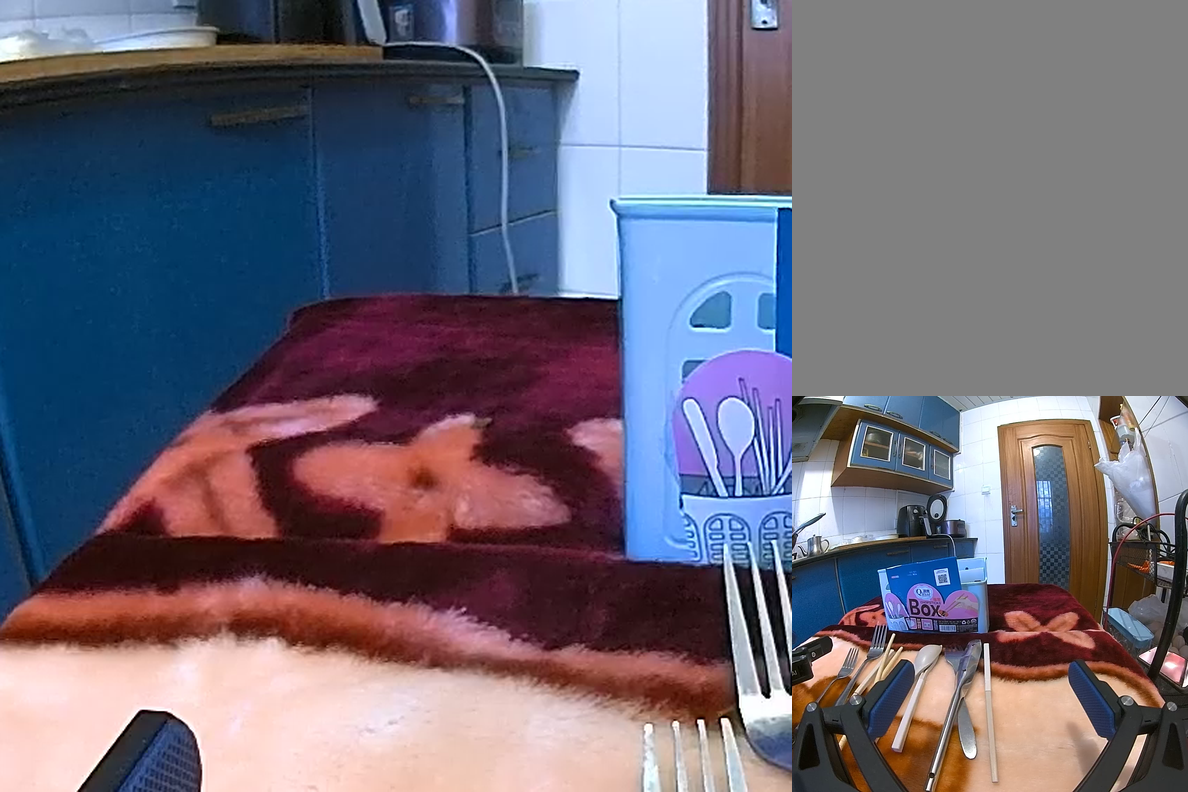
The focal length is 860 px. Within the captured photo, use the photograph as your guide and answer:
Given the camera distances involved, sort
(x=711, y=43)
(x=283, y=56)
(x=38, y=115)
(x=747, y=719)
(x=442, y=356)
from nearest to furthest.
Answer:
(x=747, y=719) → (x=442, y=356) → (x=38, y=115) → (x=283, y=56) → (x=711, y=43)

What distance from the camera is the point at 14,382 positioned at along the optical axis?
26.07 inches

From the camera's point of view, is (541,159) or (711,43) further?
(541,159)

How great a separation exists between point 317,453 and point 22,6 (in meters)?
1.110

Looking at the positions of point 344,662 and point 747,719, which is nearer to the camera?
point 747,719

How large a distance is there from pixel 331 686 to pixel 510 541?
113mm

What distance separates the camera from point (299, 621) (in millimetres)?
238

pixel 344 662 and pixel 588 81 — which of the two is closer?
pixel 344 662

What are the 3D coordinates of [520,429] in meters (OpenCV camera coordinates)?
(0.052, 0.014, 0.357)

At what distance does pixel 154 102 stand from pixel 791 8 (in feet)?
3.649

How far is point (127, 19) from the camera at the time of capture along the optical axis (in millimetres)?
1276

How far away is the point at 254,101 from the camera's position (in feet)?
2.820

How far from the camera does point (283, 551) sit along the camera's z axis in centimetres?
27.7

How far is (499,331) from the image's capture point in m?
0.489

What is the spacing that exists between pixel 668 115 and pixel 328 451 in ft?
4.488

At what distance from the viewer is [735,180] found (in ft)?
4.686

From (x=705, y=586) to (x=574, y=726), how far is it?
73 millimetres

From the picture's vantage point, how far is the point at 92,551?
289 mm

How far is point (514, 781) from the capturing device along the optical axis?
0.560 ft

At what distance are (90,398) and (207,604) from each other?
0.534 m

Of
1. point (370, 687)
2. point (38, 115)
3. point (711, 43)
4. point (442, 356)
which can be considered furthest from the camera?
point (711, 43)

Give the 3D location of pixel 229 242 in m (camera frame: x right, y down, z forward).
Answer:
(-0.173, -0.158, 0.866)

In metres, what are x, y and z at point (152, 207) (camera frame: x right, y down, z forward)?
(-0.229, -0.177, 0.769)
